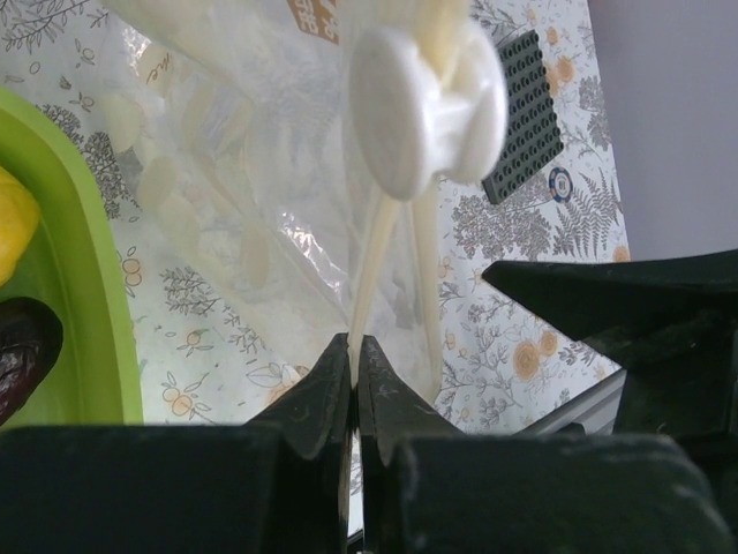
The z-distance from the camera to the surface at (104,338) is 226 millimeters.
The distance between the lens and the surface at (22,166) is 223 millimeters.
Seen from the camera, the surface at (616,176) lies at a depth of 618 millimeters.
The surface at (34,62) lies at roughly 272 millimeters from the camera.
